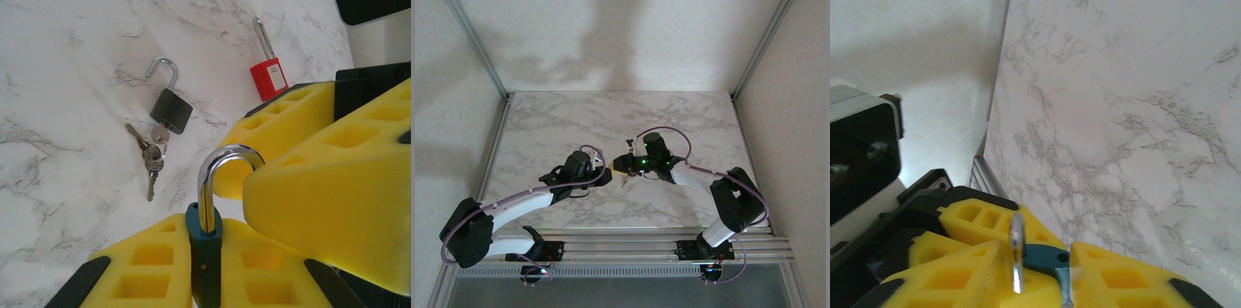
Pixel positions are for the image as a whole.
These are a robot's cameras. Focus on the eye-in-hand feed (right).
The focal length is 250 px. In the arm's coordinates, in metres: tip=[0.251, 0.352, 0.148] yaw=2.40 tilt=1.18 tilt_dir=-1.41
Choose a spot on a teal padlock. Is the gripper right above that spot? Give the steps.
Teal padlock: pixel (1044, 257)
Where the gripper would land: (1229, 233)
Offset right in the picture ≈ -0.009 m
Offset up in the picture ≈ -0.005 m
Picture right, in the arm's axes = (cos(yaw), sin(yaw)) = (cos(2.40), sin(2.40)) = (-0.737, 0.675)
Picture up, in the arm's axes = (-sin(yaw), cos(yaw)) = (-0.675, -0.737)
Move = offset right × picture right + offset up × picture up = -0.009 × (-0.737, 0.675) + (-0.005) × (-0.675, -0.737) = (0.010, -0.002) m
Goal = tip + move = (0.251, 0.352) + (0.010, -0.002) = (0.261, 0.350) m
Length of the move = √(0.010² + (-0.002)²) = 0.010 m
Lined up (within 0.02 m)? 0.010 < 0.02, so yes
